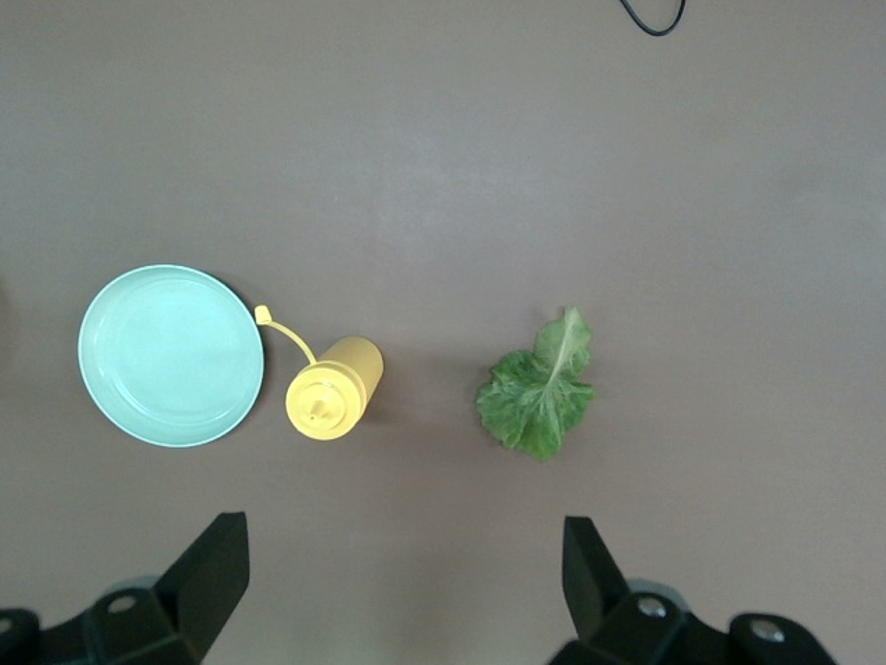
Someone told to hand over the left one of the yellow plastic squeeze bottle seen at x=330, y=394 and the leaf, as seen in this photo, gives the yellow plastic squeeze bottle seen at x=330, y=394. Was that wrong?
no

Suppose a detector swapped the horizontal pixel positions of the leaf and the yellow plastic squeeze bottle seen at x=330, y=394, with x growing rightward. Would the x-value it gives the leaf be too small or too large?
too small

